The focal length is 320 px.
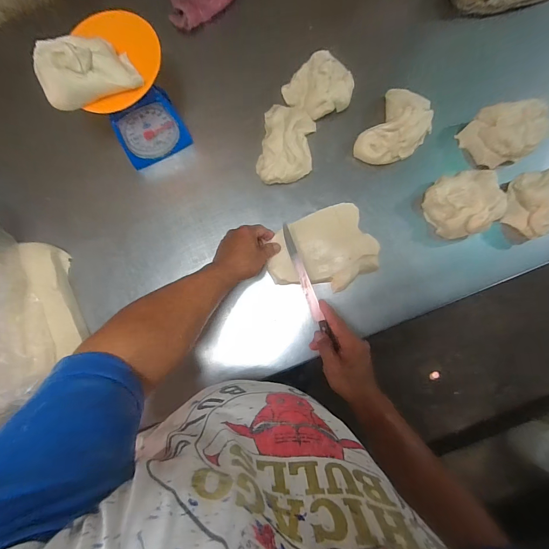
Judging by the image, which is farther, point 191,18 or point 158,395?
point 191,18

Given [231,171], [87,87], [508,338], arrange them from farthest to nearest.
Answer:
[508,338], [231,171], [87,87]

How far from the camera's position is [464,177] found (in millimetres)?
605

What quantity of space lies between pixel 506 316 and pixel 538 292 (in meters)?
0.209

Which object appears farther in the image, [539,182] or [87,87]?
[539,182]

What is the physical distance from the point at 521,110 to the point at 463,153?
9.9cm

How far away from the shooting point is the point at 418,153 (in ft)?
2.095

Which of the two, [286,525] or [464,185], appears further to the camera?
[464,185]

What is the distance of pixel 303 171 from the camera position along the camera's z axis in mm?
613

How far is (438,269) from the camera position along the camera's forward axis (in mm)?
613

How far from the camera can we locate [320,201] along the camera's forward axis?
0.621 m

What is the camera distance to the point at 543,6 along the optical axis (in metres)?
0.715

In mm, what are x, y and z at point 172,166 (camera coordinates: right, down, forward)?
(-203, -209, 641)

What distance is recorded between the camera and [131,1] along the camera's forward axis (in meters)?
0.749

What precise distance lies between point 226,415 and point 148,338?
116 mm

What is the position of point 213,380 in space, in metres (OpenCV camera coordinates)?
(-0.115, 0.198, 0.580)

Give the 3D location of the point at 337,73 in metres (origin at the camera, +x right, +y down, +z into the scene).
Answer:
(0.110, -0.356, 0.616)

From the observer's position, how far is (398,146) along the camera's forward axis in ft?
1.968

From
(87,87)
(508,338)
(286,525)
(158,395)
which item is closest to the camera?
(286,525)

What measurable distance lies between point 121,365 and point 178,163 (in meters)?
0.467

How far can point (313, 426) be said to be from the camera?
338 millimetres

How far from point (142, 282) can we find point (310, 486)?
1.581 feet

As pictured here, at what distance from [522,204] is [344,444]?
535mm
